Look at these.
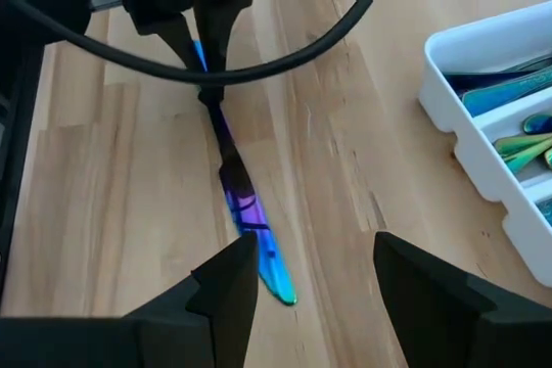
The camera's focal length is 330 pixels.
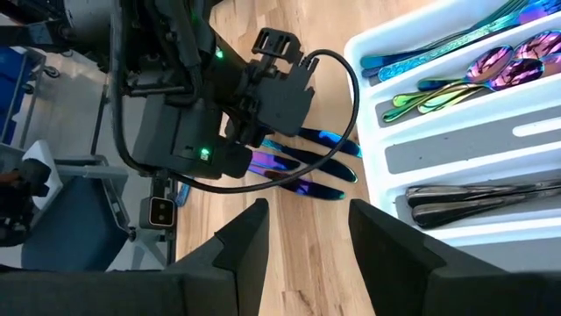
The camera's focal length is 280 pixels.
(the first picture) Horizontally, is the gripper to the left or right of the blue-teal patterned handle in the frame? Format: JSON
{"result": "left"}
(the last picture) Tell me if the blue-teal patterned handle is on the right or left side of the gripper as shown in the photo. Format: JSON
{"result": "right"}
